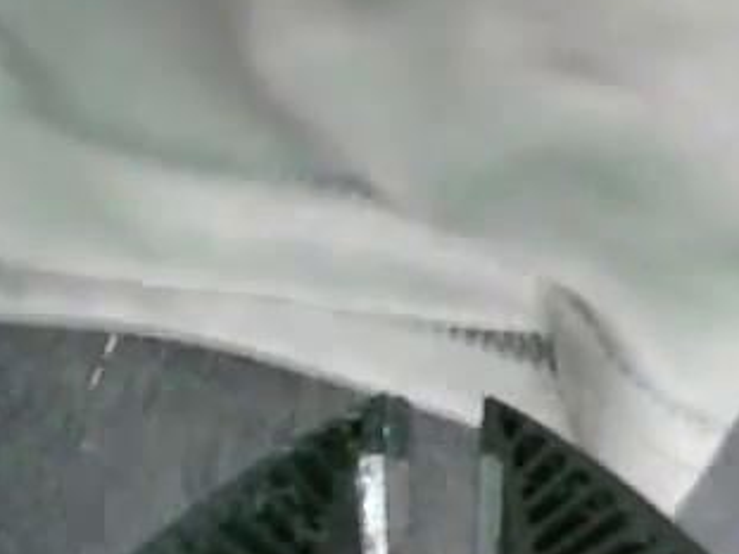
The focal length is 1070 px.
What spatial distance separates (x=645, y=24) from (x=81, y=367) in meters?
0.10

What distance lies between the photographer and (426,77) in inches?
5.49

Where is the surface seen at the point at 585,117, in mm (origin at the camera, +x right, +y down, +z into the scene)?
(28, -21, 139)

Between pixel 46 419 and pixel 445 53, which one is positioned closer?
pixel 445 53

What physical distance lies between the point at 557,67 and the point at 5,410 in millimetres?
108

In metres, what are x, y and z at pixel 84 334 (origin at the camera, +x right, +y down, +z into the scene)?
(-0.044, 0.009, 0.173)

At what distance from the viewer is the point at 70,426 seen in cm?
18.3

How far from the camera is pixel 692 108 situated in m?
0.14

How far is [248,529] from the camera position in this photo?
0.354 feet

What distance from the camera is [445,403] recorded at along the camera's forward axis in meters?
0.16

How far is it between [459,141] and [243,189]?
3.1cm

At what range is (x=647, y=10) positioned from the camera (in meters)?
0.13

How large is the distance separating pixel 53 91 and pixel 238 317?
41 millimetres

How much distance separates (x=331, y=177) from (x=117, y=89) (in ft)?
0.10

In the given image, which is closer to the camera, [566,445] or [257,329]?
[566,445]

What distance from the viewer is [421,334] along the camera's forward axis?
0.515 ft

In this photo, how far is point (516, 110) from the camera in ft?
0.46

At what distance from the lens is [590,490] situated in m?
0.11

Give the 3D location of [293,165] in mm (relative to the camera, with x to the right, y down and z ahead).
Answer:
(-10, -15, 148)
